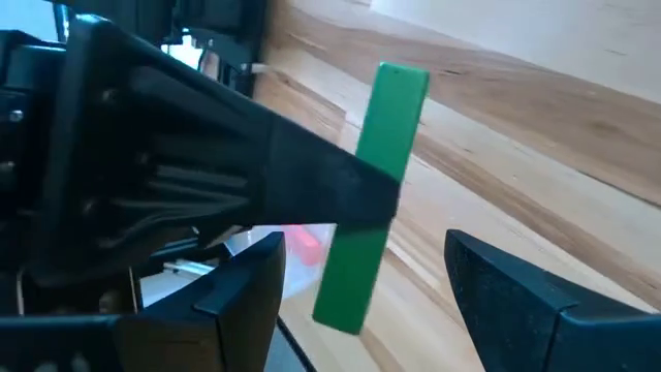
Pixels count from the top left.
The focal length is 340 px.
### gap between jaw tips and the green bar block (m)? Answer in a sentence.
I'd put it at 0.051 m.

